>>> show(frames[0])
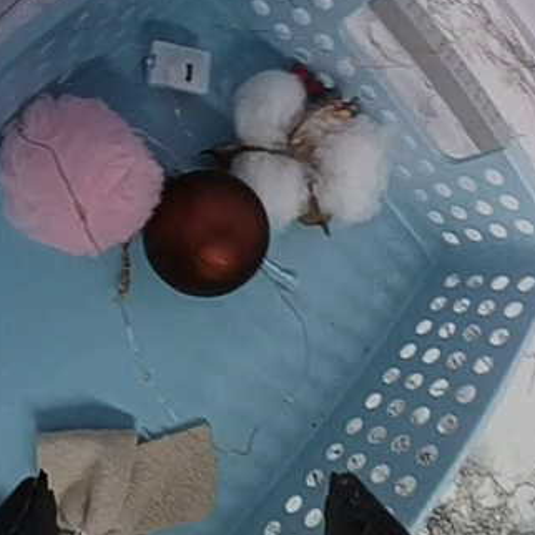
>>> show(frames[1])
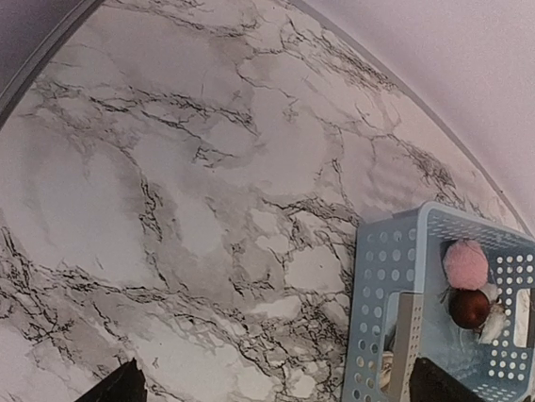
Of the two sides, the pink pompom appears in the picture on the right.
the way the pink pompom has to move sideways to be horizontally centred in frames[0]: right.
